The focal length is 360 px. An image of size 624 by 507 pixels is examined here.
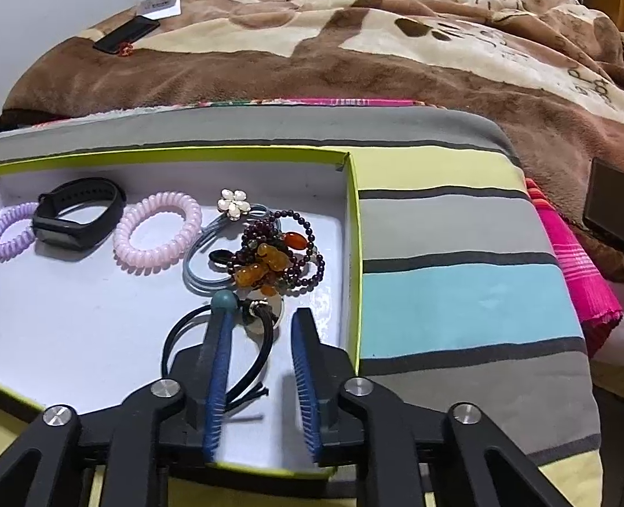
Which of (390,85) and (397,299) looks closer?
(397,299)

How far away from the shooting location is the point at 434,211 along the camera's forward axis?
0.193 m

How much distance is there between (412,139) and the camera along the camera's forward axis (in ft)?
0.783

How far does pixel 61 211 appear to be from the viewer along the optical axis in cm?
19.8

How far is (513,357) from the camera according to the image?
136 mm

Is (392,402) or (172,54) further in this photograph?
(172,54)

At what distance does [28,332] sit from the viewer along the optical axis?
142 millimetres

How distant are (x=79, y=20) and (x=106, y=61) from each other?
3.313 ft

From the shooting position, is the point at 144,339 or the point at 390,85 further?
the point at 390,85

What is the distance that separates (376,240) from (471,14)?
0.876m

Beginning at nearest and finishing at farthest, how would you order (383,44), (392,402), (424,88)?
1. (392,402)
2. (424,88)
3. (383,44)

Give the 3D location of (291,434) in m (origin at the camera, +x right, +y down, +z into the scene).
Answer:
(-0.006, 0.069, 0.123)

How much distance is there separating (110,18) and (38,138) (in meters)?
0.685

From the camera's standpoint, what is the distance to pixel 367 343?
0.147m

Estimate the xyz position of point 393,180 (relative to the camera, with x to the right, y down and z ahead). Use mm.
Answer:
(51, -44, 212)

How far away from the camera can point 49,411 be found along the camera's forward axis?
60 millimetres

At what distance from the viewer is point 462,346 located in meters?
0.142

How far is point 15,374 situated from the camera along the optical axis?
0.413 ft

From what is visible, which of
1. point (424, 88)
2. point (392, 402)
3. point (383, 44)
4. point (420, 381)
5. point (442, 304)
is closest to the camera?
point (392, 402)

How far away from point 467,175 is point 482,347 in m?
0.118

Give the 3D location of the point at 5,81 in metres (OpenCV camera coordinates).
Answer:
(-1.191, -0.676, 0.893)

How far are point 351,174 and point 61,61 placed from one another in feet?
2.437

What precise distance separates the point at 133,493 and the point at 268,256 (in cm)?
11.1
